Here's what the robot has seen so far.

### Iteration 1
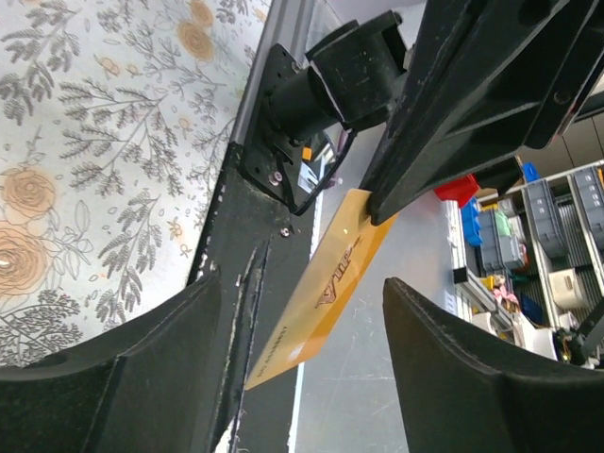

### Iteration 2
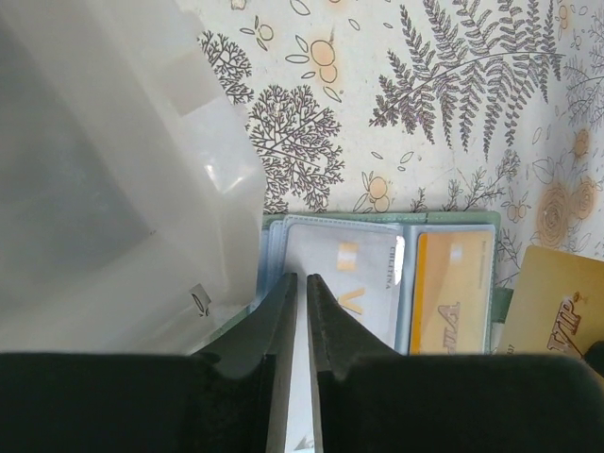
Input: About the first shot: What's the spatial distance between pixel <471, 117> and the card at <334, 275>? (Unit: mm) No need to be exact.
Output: It's about 76 millimetres.
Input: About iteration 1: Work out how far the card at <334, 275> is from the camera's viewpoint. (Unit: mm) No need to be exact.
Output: Close to 157 millimetres.
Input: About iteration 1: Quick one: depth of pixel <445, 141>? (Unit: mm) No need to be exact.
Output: 146 millimetres.
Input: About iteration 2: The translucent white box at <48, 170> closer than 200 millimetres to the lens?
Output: yes
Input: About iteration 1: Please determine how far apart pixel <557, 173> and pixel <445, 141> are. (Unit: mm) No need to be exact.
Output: Close to 4232 millimetres.
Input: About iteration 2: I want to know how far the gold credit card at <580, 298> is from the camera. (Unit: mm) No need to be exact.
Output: Close to 191 millimetres.
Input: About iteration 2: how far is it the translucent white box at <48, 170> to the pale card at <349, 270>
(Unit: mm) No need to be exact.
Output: 107 millimetres or so.
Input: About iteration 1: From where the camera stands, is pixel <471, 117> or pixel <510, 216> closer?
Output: It's pixel <471, 117>.
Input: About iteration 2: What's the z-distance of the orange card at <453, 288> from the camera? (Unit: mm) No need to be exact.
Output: 197 millimetres from the camera.
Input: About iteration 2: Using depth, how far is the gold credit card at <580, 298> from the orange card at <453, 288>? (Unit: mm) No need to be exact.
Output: Best guess: 60 millimetres.
